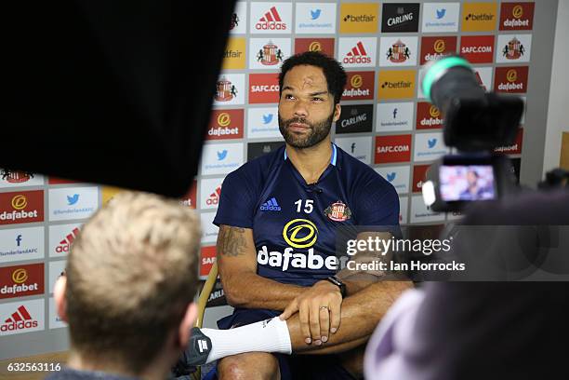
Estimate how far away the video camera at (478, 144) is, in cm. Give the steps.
Endpoints: (455, 55), (460, 212)
True size ≈ 19.9 cm
Size in pixels = sqrt((460 - 455)^2 + (212 - 55)^2) = 157 px
Focal length ≈ 1470 px
Distance = focal length * true size / size in pixels = 1470 * 19.9 / 157 = 186.3 cm
